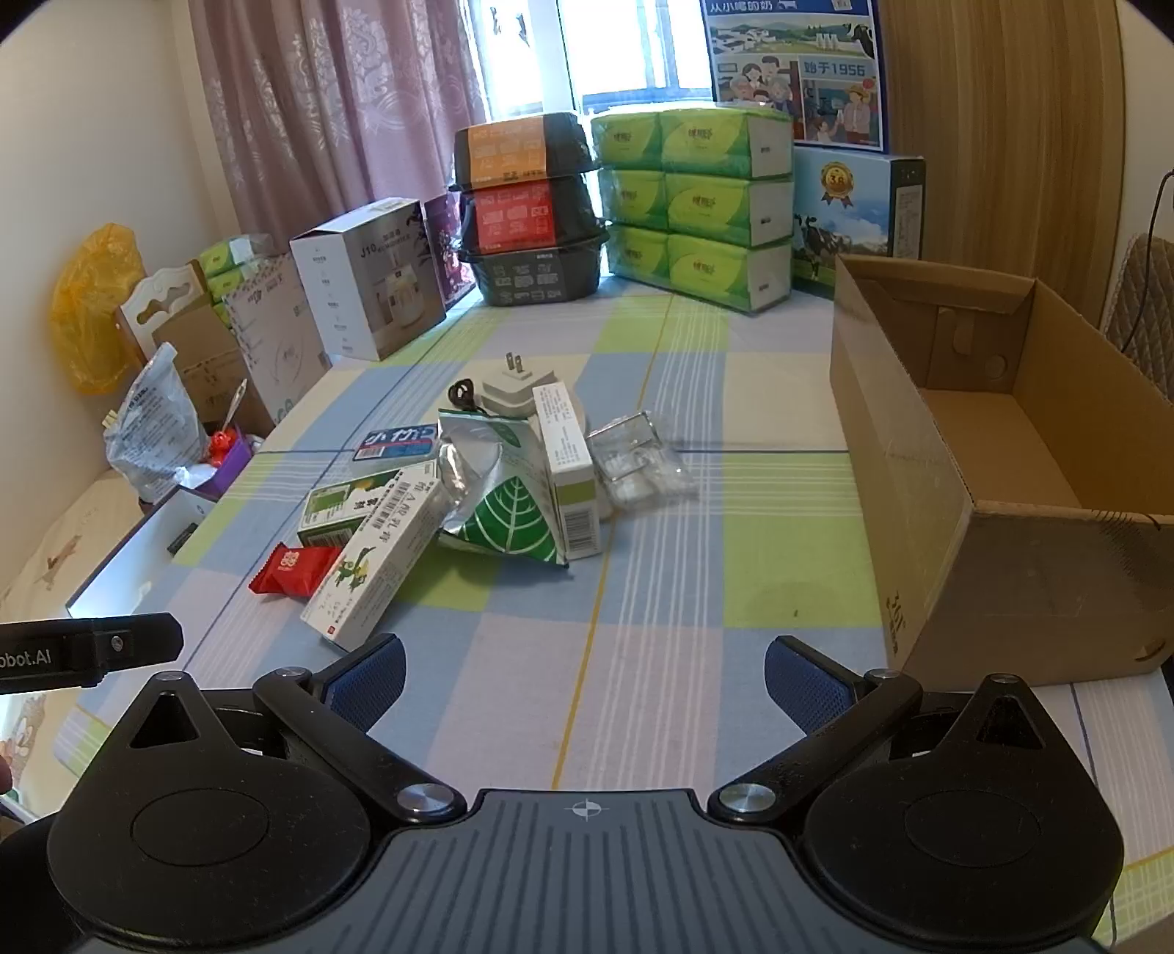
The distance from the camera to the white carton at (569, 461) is 0.324 m.
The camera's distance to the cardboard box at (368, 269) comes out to 0.593 m.
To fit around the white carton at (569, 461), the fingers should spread 0.026 m.
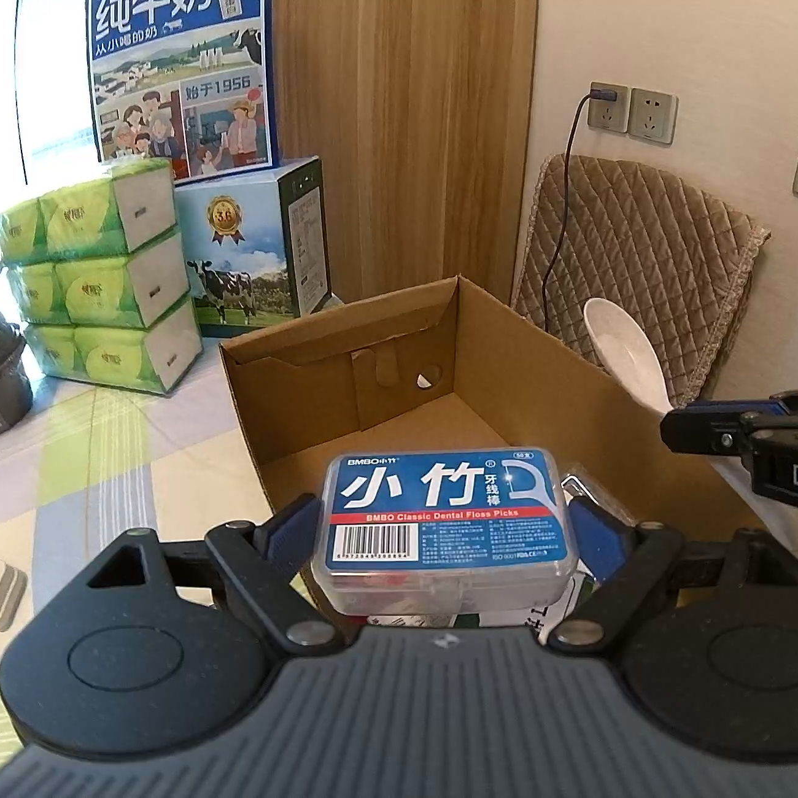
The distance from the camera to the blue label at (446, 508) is 0.142 m.
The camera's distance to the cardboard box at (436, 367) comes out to 0.436 m.
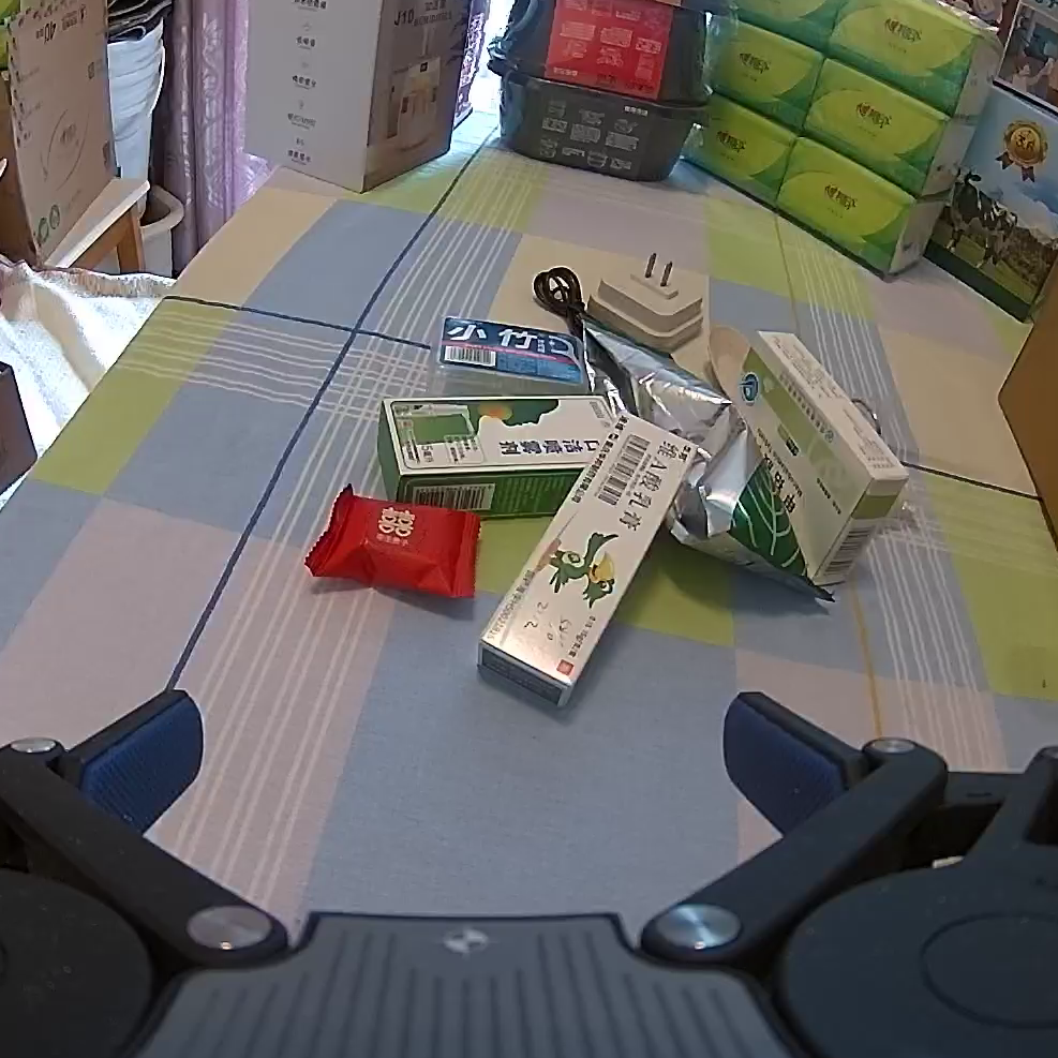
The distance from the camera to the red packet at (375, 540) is 0.324 m.
